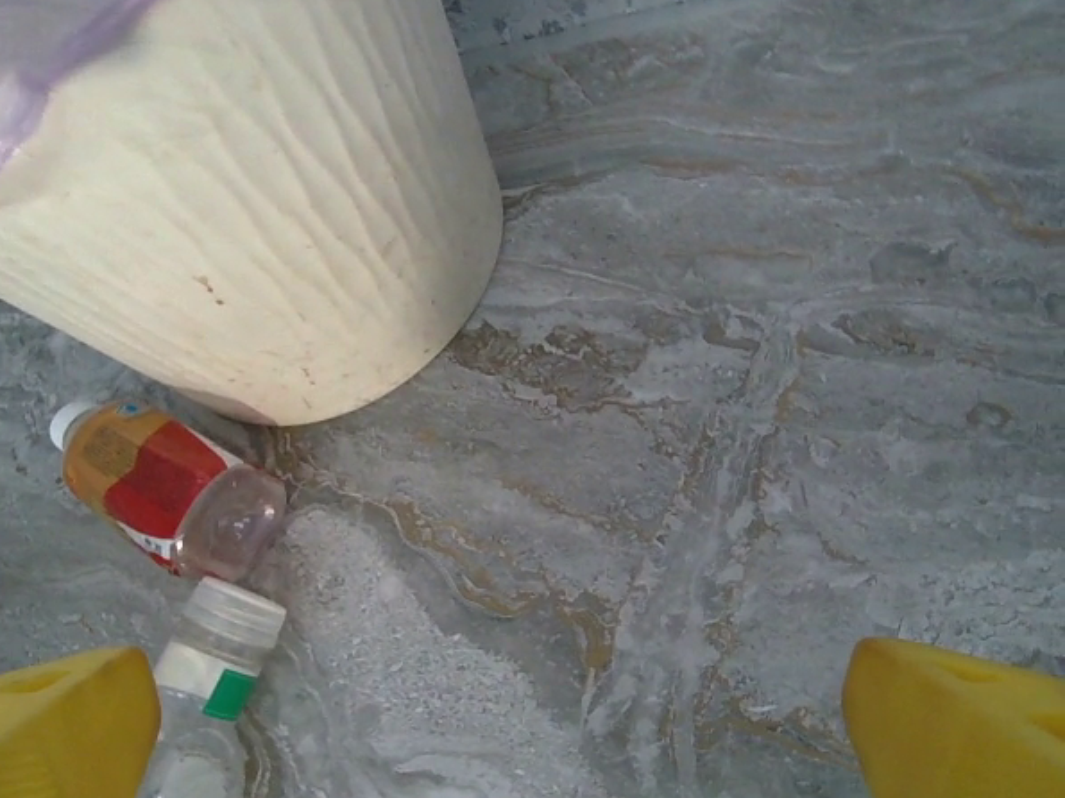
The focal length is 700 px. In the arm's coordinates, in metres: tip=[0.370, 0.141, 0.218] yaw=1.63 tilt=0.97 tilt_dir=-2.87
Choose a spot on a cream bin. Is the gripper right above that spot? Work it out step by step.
Cream bin: at (242, 183)
Spot straight below the gripper: (661, 749)
Error right in the picture ≈ -0.092 m
Error up in the picture ≈ 0.158 m
Picture right, in the arm's axes = (cos(yaw), sin(yaw)) = (cos(1.63), sin(1.63)) = (-0.059, 0.998)
Picture up, in the arm's axes = (-sin(yaw), cos(yaw)) = (-0.998, -0.059)
Move = error right × picture right + error up × picture up = -0.092 × (-0.059, 0.998) + 0.158 × (-0.998, -0.059) = (-0.152, -0.101) m
Target = tip + move = (0.370, 0.141) + (-0.152, -0.101) = (0.218, 0.040) m
Length of the move = √((-0.152)² + (-0.101)²) = 0.182 m
Lined up (within 0.02 m)? 0.182 ≥ 0.02, so no
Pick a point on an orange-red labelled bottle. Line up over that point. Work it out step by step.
Orange-red labelled bottle: at (161, 485)
Spot straight below the gripper: (661, 749)
Error right in the picture ≈ -0.192 m
Error up in the picture ≈ 0.108 m
Picture right, in the arm's axes = (cos(yaw), sin(yaw)) = (cos(1.63), sin(1.63)) = (-0.059, 0.998)
Picture up, in the arm's axes = (-sin(yaw), cos(yaw)) = (-0.998, -0.059)
Move = error right × picture right + error up × picture up = -0.192 × (-0.059, 0.998) + 0.108 × (-0.998, -0.059) = (-0.096, -0.198) m
Target = tip + move = (0.370, 0.141) + (-0.096, -0.198) = (0.274, -0.057) m
Length of the move = √((-0.096)² + (-0.198)²) = 0.220 m
Lined up to begin with (within 0.02 m)? 0.220 ≥ 0.02, so no
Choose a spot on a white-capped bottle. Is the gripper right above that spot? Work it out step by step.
White-capped bottle: at (206, 700)
Spot straight below the gripper: (661, 749)
Error right in the picture ≈ -0.169 m
Error up in the picture ≈ 0.021 m
Picture right, in the arm's axes = (cos(yaw), sin(yaw)) = (cos(1.63), sin(1.63)) = (-0.059, 0.998)
Picture up, in the arm's axes = (-sin(yaw), cos(yaw)) = (-0.998, -0.059)
Move = error right × picture right + error up × picture up = -0.169 × (-0.059, 0.998) + 0.021 × (-0.998, -0.059) = (-0.011, -0.170) m
Target = tip + move = (0.370, 0.141) + (-0.011, -0.170) = (0.359, -0.029) m
Length of the move = √((-0.011)² + (-0.170)²) = 0.170 m
Lined up (within 0.02 m)? 0.170 ≥ 0.02, so no
